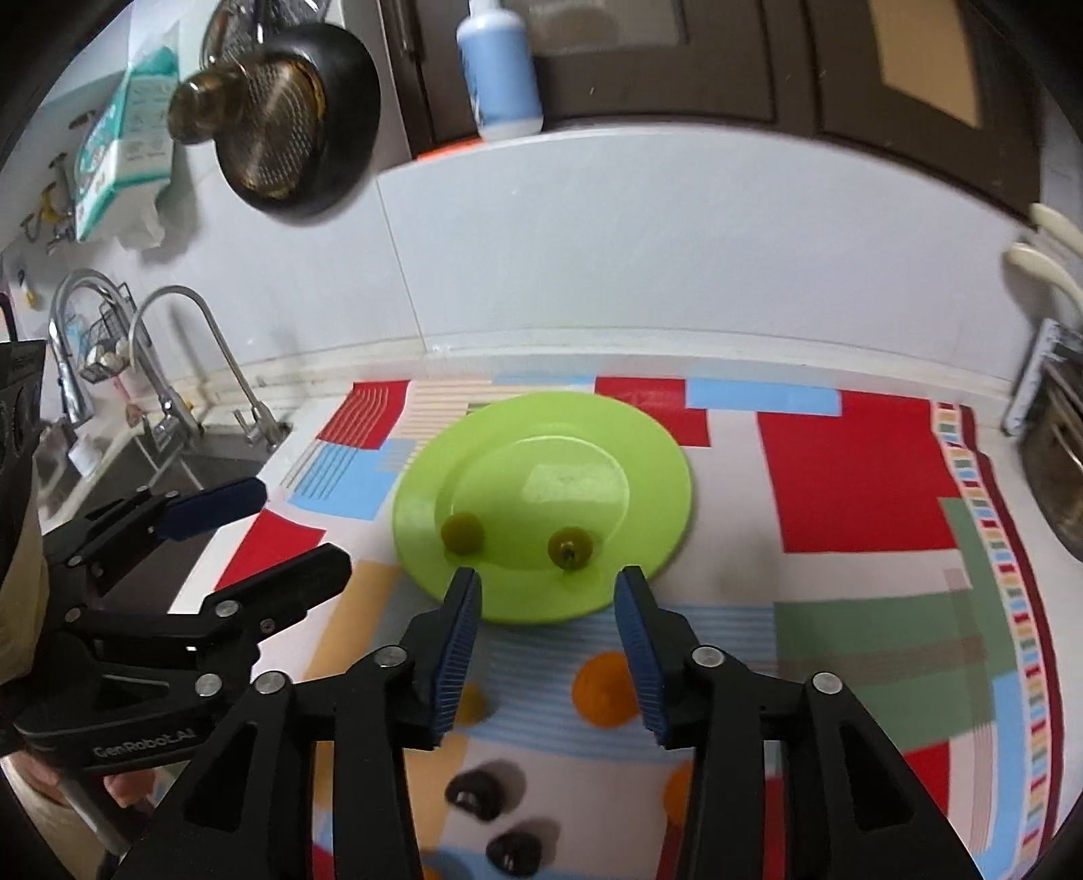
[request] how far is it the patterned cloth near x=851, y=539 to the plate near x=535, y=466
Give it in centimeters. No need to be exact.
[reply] I'd say 25 centimeters.
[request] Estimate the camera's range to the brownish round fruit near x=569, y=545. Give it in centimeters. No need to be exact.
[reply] It's about 25 centimeters away.
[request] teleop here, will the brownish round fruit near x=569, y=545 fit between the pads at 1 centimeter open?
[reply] no
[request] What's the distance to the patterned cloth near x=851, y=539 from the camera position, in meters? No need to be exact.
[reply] It's roughly 0.24 meters from the lens.
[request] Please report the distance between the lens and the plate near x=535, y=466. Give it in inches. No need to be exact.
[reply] The camera is 13 inches from the plate near x=535, y=466.
